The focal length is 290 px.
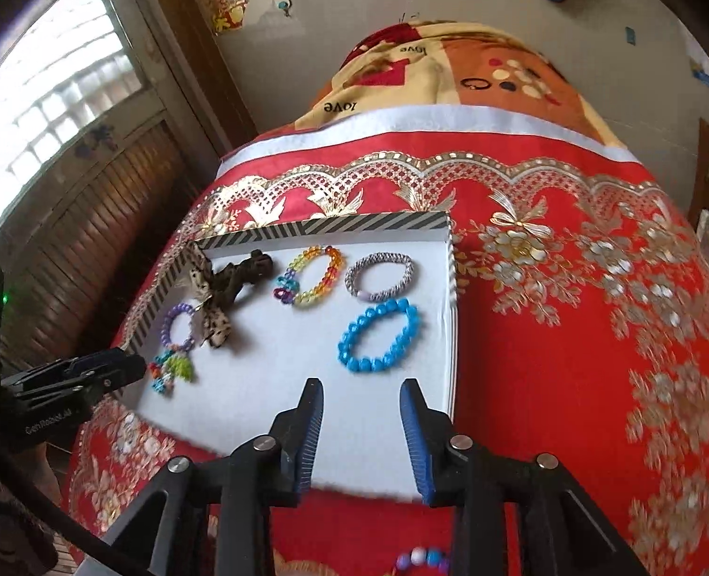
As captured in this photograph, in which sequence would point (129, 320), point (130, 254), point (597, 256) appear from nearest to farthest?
point (597, 256)
point (129, 320)
point (130, 254)

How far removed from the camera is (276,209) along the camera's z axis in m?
0.371

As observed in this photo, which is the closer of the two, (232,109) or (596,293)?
(596,293)

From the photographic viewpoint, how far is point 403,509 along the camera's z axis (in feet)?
0.460

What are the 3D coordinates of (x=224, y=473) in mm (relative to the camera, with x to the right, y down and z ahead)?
(-37, 51, 64)

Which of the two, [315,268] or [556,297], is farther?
[315,268]

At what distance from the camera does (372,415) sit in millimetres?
187

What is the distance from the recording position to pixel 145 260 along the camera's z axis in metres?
0.508

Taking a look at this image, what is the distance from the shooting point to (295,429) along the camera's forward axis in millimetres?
83

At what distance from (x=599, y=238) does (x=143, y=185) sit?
0.779 meters

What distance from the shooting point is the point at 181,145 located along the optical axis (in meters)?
0.554

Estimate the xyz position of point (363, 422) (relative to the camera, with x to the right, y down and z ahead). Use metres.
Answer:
(0.006, 0.092, 0.185)

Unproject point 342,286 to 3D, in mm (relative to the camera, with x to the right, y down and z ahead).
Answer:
(-11, -1, 266)

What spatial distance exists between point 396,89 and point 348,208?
0.743ft

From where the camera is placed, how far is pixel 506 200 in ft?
0.928

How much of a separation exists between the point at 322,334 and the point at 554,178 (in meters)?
0.315

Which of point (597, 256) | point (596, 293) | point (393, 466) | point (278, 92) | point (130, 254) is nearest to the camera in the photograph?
point (393, 466)

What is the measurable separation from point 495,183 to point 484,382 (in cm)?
22.9

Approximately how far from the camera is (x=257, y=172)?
0.414 m

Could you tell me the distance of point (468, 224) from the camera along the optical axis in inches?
11.12

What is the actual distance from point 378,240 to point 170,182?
56.3 cm

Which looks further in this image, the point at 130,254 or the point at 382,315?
the point at 130,254

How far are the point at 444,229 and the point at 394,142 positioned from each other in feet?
0.520
